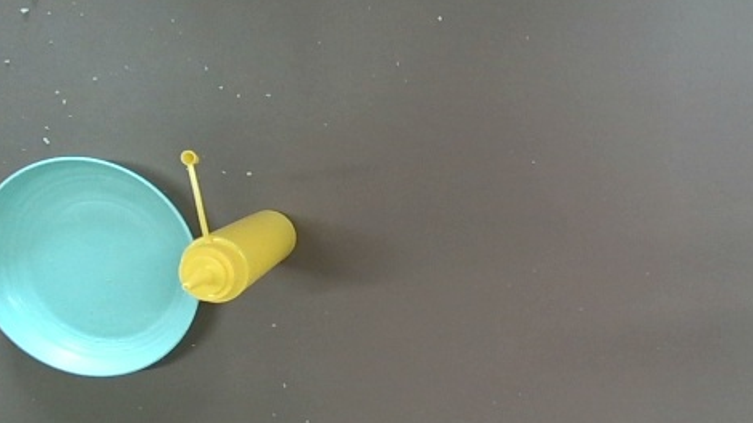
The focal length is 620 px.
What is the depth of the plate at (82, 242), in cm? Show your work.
Actual size ~ 19.7 cm
Opposite edges: (75, 158), (91, 375)
Size in the image = sqrt((91 - 75)**2 + (375 - 158)**2) = 218 px
Depth = focal length * actual size / size in the image = 620 * 19.7 / 218 = 56.0 cm
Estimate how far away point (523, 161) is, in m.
0.553
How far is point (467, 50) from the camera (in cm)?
53.3
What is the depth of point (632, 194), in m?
0.562
